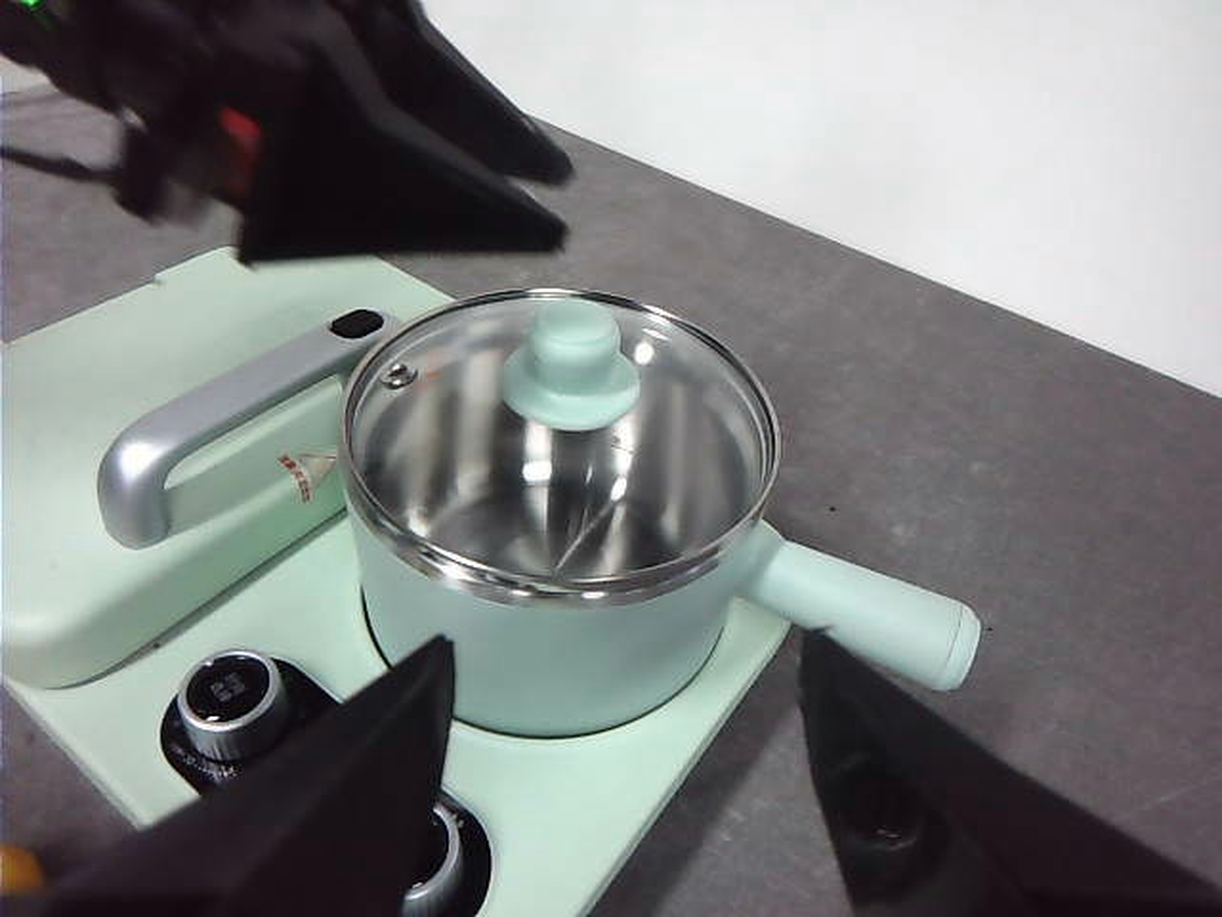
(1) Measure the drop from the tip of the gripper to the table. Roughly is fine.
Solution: ~25 centimeters
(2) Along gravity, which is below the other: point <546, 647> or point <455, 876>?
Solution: point <455, 876>
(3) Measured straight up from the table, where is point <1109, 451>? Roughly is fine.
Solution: ~0 centimeters
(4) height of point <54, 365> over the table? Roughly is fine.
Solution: ~9 centimeters
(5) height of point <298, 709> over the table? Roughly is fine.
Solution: ~6 centimeters
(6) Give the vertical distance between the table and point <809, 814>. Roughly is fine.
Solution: ~0 centimeters
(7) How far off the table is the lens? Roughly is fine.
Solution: ~35 centimeters
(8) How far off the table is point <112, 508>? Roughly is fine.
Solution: ~11 centimeters
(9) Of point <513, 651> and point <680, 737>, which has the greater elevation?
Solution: point <513, 651>
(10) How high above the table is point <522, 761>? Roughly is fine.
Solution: ~6 centimeters
